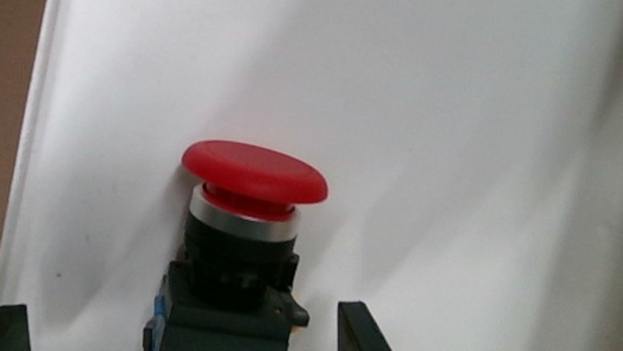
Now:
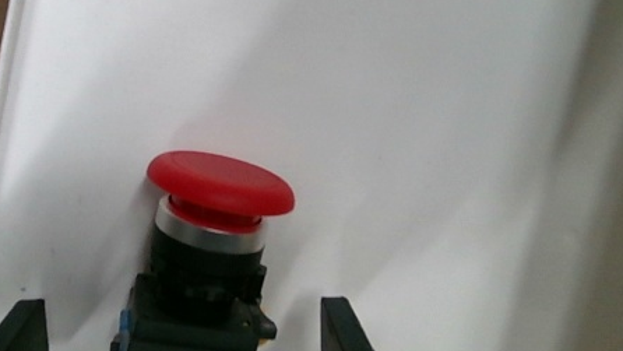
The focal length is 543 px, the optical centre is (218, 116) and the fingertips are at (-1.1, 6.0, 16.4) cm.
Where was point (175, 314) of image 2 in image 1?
[209, 300]
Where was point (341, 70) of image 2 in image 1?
[374, 62]
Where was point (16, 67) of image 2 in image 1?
[53, 57]
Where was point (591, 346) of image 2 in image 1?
out of view
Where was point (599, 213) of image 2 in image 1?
out of view
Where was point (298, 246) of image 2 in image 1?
[329, 235]
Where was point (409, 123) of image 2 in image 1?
[442, 115]
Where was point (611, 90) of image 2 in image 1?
out of view
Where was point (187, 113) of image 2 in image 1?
[220, 103]
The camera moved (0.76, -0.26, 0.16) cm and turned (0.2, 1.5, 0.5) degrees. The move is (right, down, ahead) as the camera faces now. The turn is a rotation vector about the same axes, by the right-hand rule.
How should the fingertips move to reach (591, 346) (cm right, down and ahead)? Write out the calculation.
Match in image 1: out of view, so can't triangulate
Estimated depth ≈ 17.5 cm
Right of the camera ≈ 12.2 cm
Down from the camera ≈ 7.5 cm
From the fingertips = (right, down, depth) − fingertips = (12.2, 7.5, 17.5) − (-1.1, 6.0, 16.4) = (13.3, 1.5, 1.1) cm
Between the fingers? no
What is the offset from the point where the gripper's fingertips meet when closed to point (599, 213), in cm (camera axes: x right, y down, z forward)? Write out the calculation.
Match in image 1: out of view, so can't triangulate
Estimated depth ≈ 17.5 cm
Right of the camera ≈ 12.5 cm
Down from the camera ≈ 3.1 cm
From the fingertips = (right, down, depth) − fingertips = (12.5, 3.1, 17.5) − (-1.1, 6.0, 16.4) = (13.6, -2.9, 1.1) cm
Between the fingers? no
